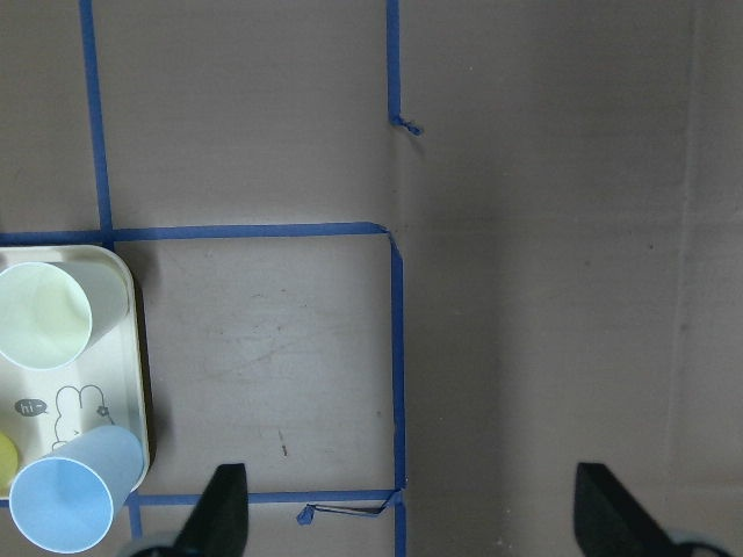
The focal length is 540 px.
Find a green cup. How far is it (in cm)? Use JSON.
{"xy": [43, 316], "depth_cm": 44.8}
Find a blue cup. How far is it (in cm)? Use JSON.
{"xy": [65, 508], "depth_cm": 43.2}
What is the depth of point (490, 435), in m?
0.476
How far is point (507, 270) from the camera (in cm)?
45.4
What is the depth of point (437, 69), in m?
0.429
